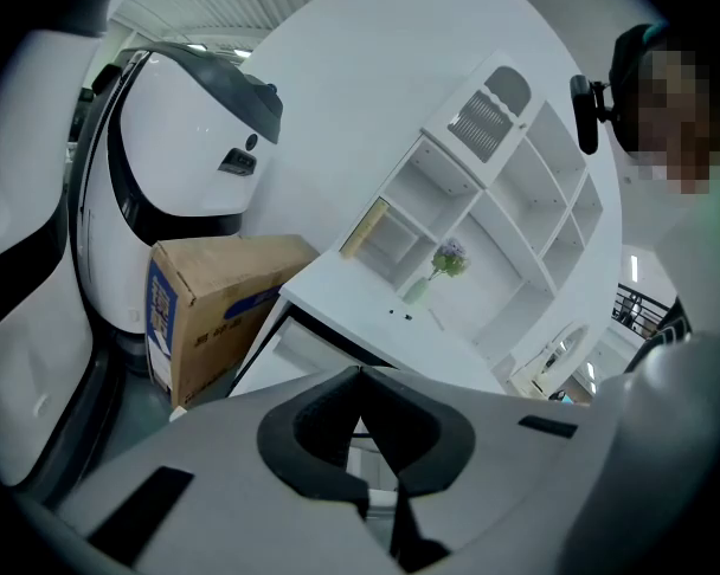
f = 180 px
What's the spatial distance between the brown cardboard box seen at (x=210, y=305) and the spot at (x=310, y=294)?
0.192 meters
What depth would a depth sensor at the camera report for the brown cardboard box seen at (x=210, y=305)?
0.267 meters
Depth estimate for the spot at (x=277, y=236), please.
0.613 meters
If I drew a straight line from the spot at (x=513, y=308) to the spot at (x=338, y=245), how long would it be?
1.065 meters
Is the spot at (x=330, y=284) nearer than 0.57 meters to the camera or not?
Yes
Find the depth of the spot at (x=513, y=308).
0.872 meters
Can you tell how far the spot at (x=310, y=294) is from the camera?
0.299 meters
